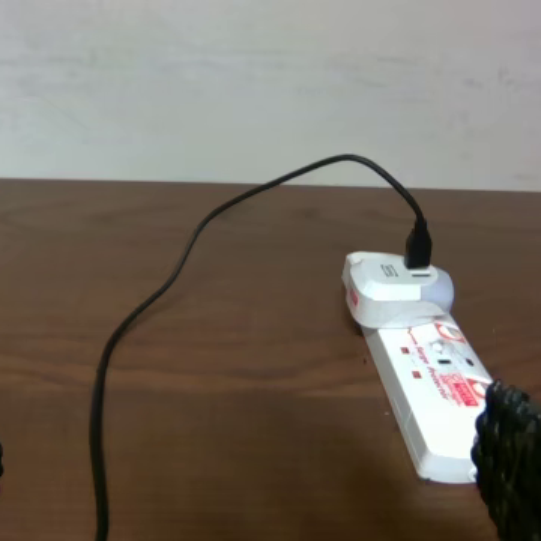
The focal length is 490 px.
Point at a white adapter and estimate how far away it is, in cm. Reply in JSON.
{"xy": [435, 376], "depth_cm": 30.2}
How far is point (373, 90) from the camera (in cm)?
55.9
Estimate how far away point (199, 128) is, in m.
0.582
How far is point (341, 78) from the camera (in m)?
0.552
